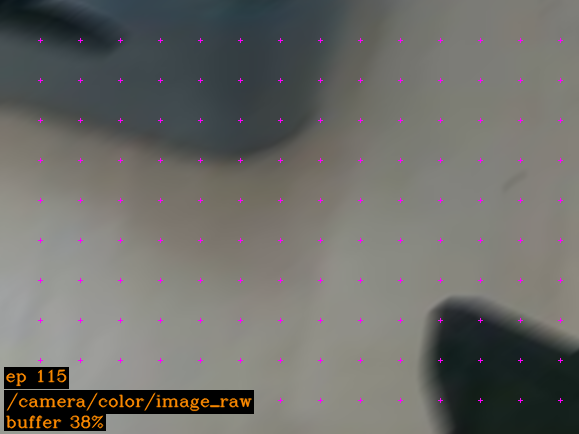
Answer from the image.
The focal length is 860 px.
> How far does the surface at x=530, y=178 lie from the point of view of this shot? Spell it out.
two hundred twelve millimetres
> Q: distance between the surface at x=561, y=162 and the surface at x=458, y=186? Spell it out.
twenty-four millimetres
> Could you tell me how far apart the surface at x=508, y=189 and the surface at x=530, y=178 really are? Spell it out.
six millimetres
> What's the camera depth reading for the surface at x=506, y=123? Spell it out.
two hundred sixteen millimetres
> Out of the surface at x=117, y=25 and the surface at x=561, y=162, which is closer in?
the surface at x=117, y=25
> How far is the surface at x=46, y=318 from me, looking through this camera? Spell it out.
one hundred ninety-four millimetres
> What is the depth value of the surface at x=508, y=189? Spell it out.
two hundred eleven millimetres
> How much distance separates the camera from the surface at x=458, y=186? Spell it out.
two hundred ten millimetres
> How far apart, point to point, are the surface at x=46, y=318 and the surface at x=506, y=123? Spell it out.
one hundred seventeen millimetres
